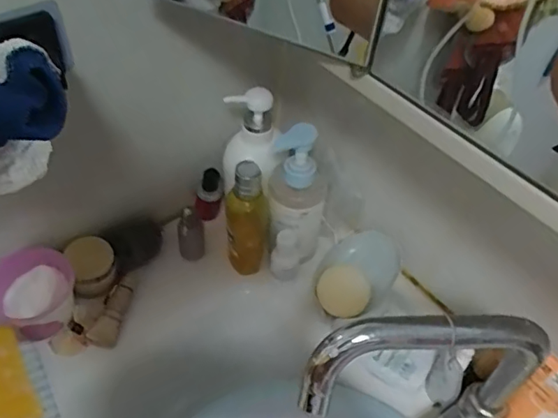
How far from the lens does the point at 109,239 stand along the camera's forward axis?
23.45 inches

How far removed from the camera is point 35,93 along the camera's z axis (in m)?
0.34

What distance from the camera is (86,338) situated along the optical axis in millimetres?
557

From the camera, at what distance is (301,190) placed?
57.0 centimetres

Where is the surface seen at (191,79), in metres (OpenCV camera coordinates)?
(-0.092, -0.136, 0.547)

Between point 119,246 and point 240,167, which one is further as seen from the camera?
point 119,246

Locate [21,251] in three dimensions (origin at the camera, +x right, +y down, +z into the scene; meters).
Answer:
(-0.277, 0.046, 0.543)

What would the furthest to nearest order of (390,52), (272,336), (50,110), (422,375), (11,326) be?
(390,52), (272,336), (422,375), (11,326), (50,110)

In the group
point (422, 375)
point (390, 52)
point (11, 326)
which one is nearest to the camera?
point (11, 326)

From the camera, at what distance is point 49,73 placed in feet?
1.12

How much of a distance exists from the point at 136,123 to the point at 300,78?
0.20m

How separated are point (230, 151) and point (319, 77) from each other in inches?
5.65

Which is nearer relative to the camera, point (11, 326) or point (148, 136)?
point (11, 326)

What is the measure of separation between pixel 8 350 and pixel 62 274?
0.317ft

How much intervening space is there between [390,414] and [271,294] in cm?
18.6

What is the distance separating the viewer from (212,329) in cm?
61.3

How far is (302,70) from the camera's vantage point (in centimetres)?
62.4

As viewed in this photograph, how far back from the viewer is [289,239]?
1.909 feet

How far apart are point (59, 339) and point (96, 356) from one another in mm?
46

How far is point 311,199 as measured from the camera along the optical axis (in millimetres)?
573

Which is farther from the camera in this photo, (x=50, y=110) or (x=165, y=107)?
(x=165, y=107)

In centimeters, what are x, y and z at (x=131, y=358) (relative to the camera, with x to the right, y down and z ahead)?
(-16.6, 16.8, 57.5)

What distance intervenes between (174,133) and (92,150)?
0.313ft
